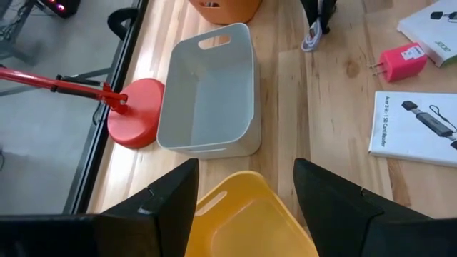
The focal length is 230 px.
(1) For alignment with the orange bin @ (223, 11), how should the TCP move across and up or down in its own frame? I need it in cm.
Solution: Left: 2.5 cm, then up: 11.9 cm.
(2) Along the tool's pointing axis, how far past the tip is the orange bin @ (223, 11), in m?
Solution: 0.396 m.
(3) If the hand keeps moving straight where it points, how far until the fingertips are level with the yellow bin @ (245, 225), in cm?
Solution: 15.2 cm.
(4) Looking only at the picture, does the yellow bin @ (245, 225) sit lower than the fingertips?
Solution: Yes.
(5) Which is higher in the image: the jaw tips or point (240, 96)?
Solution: Point (240, 96).
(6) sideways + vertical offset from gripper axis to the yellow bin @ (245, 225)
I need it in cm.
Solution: Right: 1.0 cm, then down: 17.1 cm.
